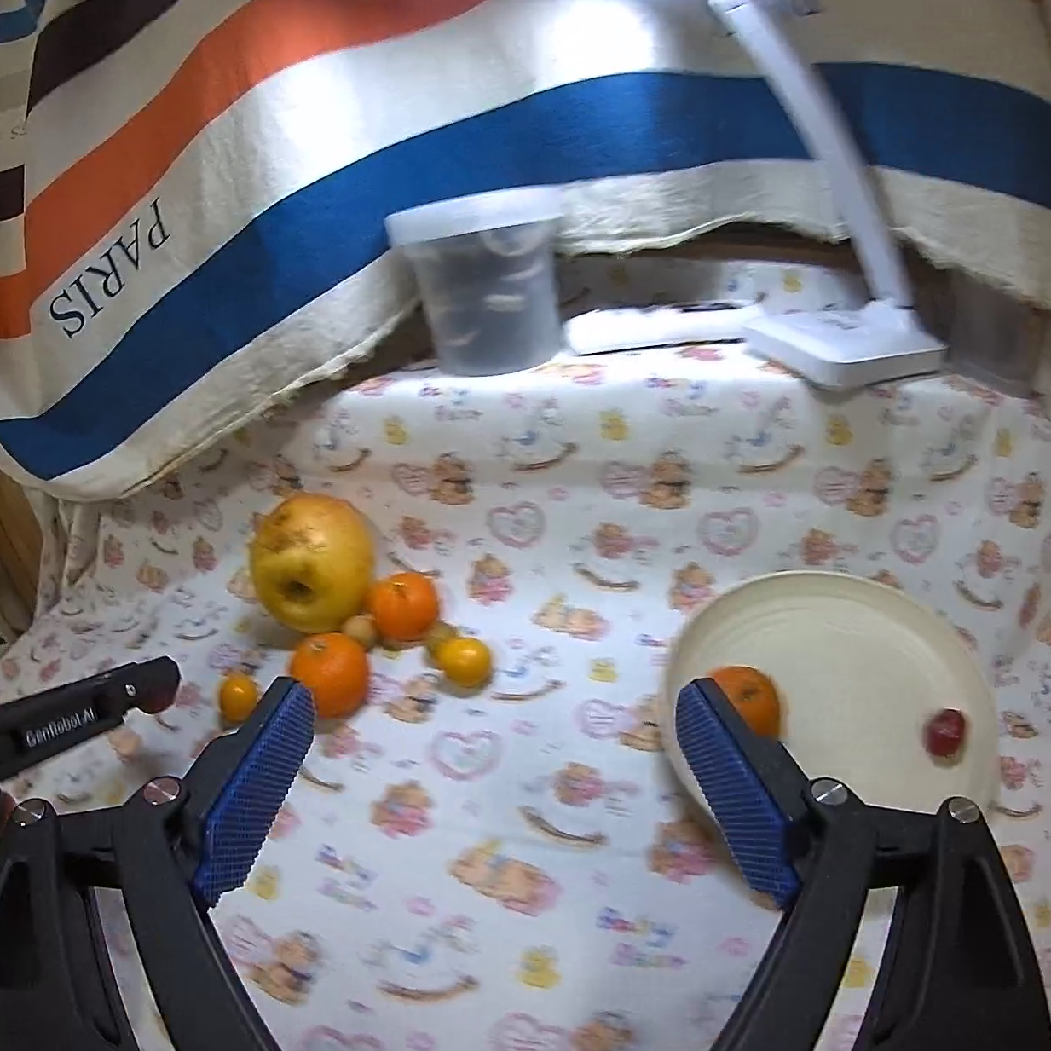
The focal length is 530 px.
If the robot picked up the big yellow apple at (x=314, y=547), which horizontal direction would it need to carry it to reach the cream plate at (x=858, y=659)?
right

To get to the cream plate at (x=858, y=659), must the large orange at (x=403, y=602) move right or left in the picture?
right

Is the large orange at (x=403, y=602) thinner than 0.8 inches across? Yes or no?
no

